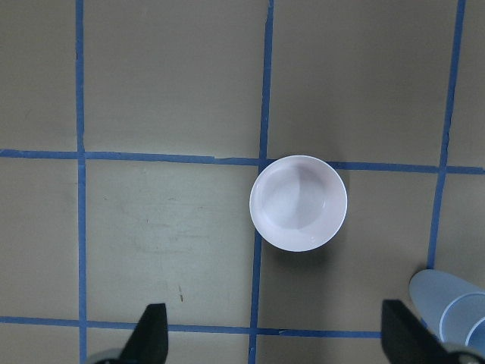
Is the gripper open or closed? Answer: The gripper is open.
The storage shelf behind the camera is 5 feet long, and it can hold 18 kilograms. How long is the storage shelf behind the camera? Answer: The storage shelf is 5 feet long.
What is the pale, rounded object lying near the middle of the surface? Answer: It looks like a shallow white dish or plate.
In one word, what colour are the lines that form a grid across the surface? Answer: Blue
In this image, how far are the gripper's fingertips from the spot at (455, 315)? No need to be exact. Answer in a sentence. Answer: Distance from the claw tips to the spot at (455, 315) is estimated at 0.32 metres.
